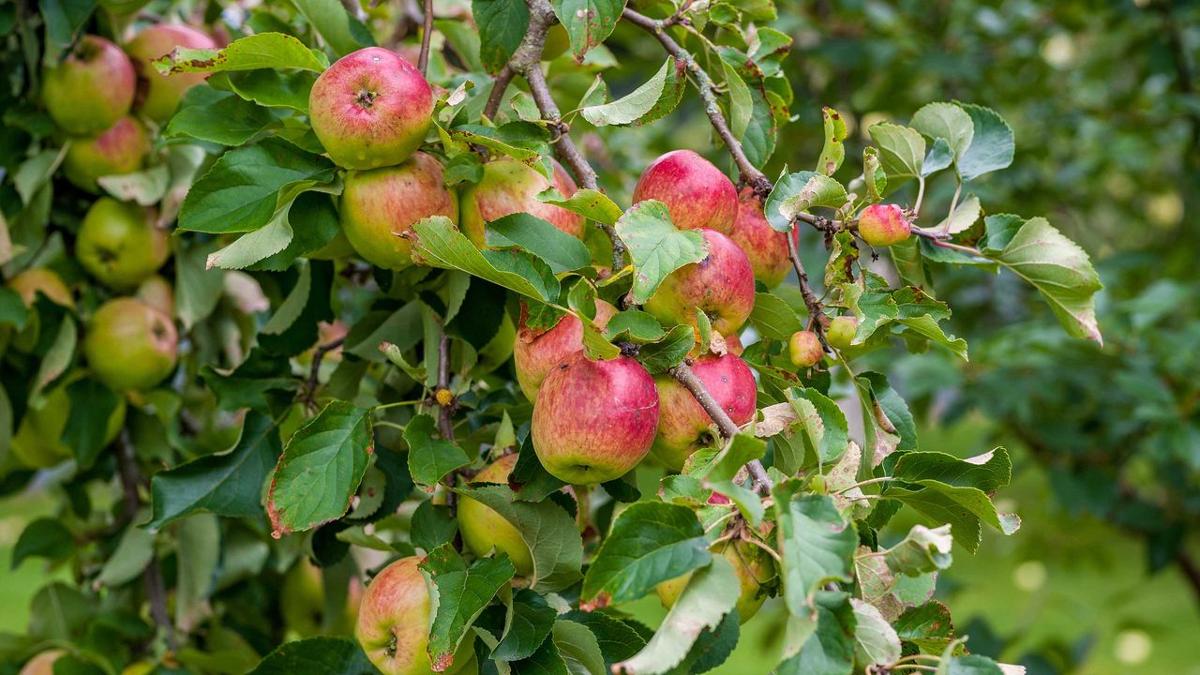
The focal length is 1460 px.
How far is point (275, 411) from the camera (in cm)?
90.6
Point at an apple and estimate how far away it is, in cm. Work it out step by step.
Pixel: (594, 418)
Endpoints: (547, 470), (641, 364)
Apparent size = √((641 − 547)² + (470 − 364)²) = 142 px
Physical size ≈ 6.8 cm
Depth = focal length × physical size ÷ apparent size = 1460 × 6.8 ÷ 142 = 69.9 cm
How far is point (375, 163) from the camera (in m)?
0.770
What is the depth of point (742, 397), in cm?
72.1
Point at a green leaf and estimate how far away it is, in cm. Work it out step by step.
Pixel: (245, 56)
Endpoints: (154, 63), (322, 54)
Apparent size = √((322 − 154)² + (63 − 54)²) = 168 px
Physical size ≈ 9.1 cm
Depth = focal length × physical size ÷ apparent size = 1460 × 9.1 ÷ 168 = 79.1 cm
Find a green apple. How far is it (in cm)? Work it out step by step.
Pixel: (493, 522)
Endpoints: (481, 471), (517, 573)
Apparent size = √((517 − 481)² + (573 − 471)²) = 108 px
Physical size ≈ 5.7 cm
Depth = focal length × physical size ÷ apparent size = 1460 × 5.7 ÷ 108 = 77.1 cm
